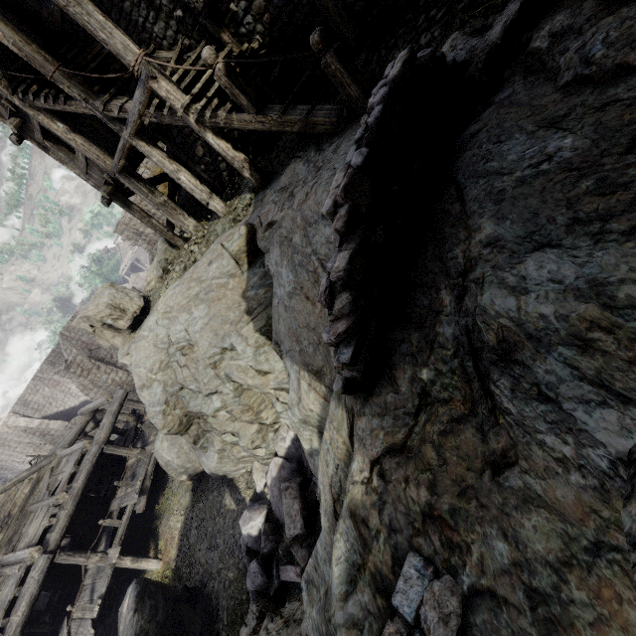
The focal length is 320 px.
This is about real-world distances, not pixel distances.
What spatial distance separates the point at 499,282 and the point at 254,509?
9.52m

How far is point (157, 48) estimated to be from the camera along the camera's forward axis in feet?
26.8

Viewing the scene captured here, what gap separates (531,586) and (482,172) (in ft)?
8.20

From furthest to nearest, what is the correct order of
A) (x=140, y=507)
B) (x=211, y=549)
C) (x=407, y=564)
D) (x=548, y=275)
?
(x=140, y=507) > (x=211, y=549) > (x=548, y=275) > (x=407, y=564)

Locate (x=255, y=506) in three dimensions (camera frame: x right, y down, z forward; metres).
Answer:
(-1.79, 5.41, 9.14)

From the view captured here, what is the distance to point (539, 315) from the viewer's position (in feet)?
5.29

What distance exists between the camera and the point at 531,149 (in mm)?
2203

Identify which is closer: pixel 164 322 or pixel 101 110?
pixel 101 110

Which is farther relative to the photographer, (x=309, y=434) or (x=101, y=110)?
(x=101, y=110)

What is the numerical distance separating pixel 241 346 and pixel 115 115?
6376 millimetres

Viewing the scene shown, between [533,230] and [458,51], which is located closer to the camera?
[533,230]

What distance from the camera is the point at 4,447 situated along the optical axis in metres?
30.2

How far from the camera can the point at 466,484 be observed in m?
1.49

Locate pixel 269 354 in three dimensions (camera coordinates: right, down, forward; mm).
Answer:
(-1109, 835, 7320)

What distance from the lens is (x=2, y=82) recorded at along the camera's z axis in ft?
27.3

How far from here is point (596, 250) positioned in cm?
156

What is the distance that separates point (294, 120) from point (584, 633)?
6933mm

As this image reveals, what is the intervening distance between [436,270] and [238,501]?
1200cm

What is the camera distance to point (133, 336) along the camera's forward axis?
1248cm

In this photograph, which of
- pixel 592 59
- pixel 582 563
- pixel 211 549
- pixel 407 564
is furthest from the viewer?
pixel 211 549

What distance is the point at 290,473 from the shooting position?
27.6ft

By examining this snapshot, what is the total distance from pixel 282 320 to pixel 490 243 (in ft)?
12.7

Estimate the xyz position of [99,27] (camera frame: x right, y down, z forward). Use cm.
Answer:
(-399, -532, 582)
